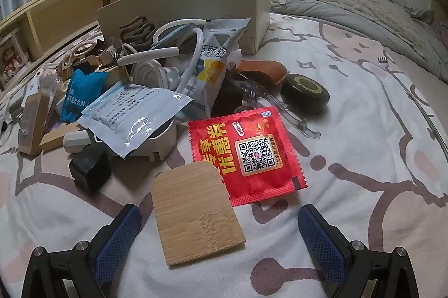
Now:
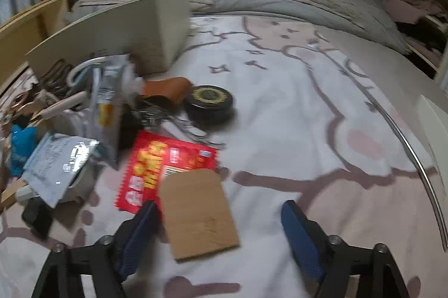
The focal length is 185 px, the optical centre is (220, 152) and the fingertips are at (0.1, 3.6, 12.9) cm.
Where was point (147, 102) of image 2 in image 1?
[243, 75]
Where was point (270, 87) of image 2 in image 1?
[353, 93]
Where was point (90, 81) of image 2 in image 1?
[183, 40]
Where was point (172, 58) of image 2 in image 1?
[258, 44]
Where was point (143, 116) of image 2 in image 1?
[242, 86]
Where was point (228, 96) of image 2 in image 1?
[324, 90]
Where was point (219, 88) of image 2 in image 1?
[314, 81]
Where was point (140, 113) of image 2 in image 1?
[240, 83]
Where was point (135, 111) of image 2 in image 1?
[234, 80]
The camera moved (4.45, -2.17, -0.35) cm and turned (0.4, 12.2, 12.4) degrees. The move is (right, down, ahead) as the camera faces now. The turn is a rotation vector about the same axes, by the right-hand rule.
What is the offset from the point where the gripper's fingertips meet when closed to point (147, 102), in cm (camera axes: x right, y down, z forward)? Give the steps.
In image 1: (243, 75)
Lens distortion: too large to triangulate
Depth ≈ 17.3 cm
Right of the camera ≈ -7.5 cm
Down from the camera ≈ -5.1 cm
From the fingertips = (right, down, depth) − fingertips = (-7.5, -5.1, 17.3) − (0.1, 3.6, 12.9) = (-7.6, -8.7, 4.4) cm
Between the fingers? no
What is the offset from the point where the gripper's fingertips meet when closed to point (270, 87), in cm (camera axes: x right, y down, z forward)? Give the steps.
In image 1: (353, 93)
Lens distortion: too large to triangulate
Depth ≈ 21.4 cm
Right of the camera ≈ 6.2 cm
Down from the camera ≈ -8.2 cm
From the fingertips = (right, down, depth) − fingertips = (6.2, -8.2, 21.4) − (0.1, 3.6, 12.9) = (6.1, -11.8, 8.5) cm
Between the fingers? no
